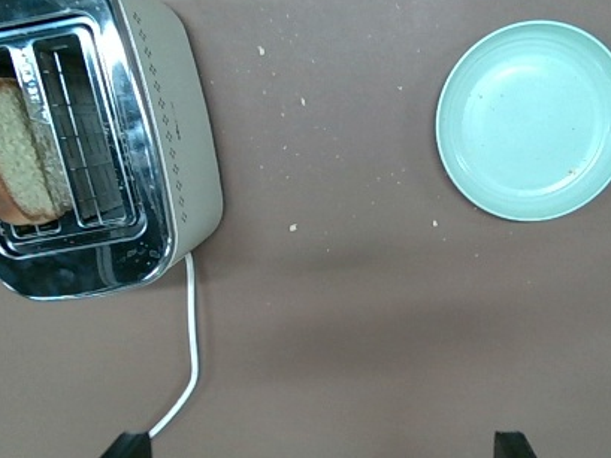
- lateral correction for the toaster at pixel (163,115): Left
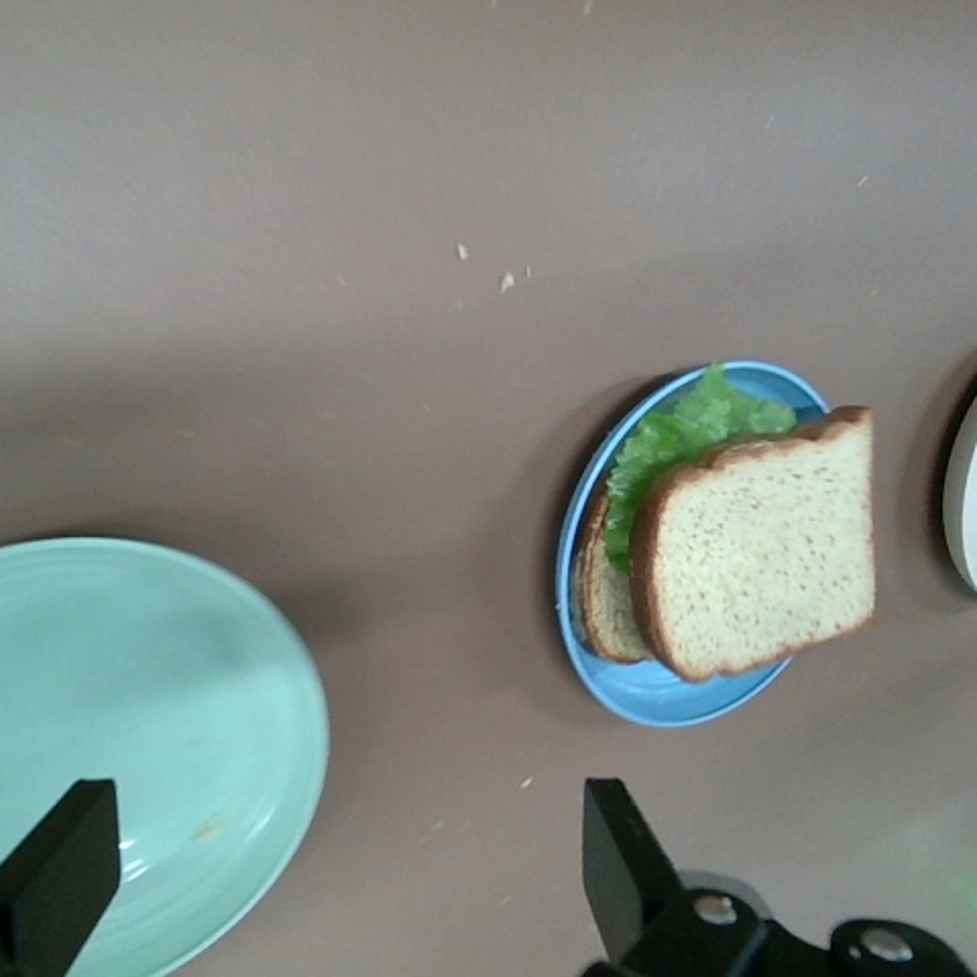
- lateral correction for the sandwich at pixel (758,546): Right
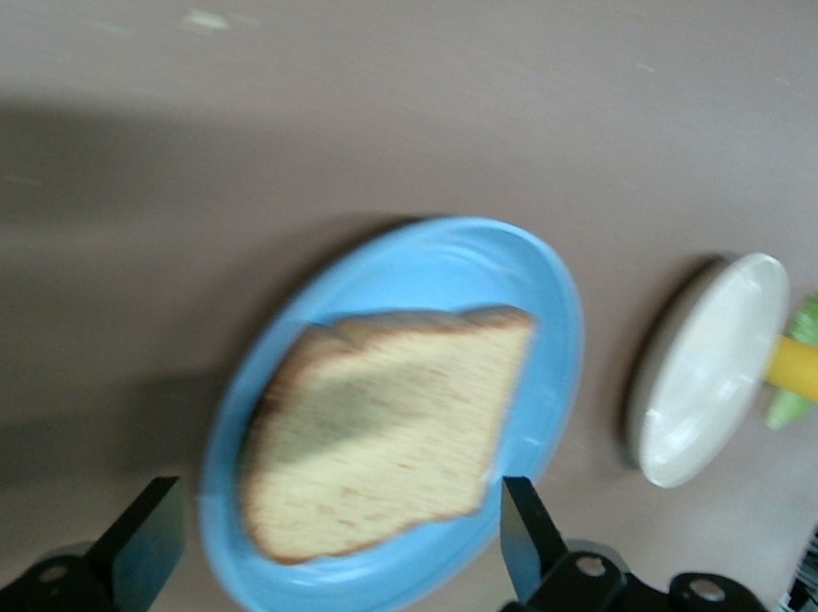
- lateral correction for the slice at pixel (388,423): Right
